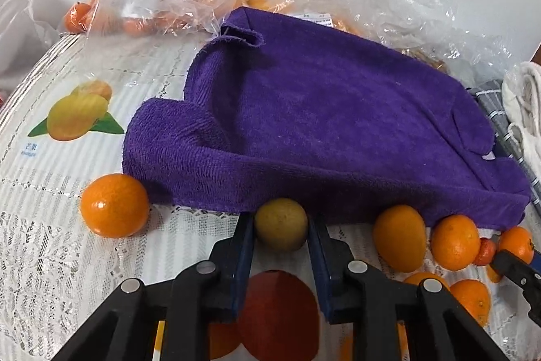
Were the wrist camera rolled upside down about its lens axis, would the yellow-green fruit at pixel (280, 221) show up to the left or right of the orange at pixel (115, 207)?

Left

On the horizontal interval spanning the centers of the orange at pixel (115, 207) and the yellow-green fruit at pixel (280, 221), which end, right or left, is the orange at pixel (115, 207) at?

Left

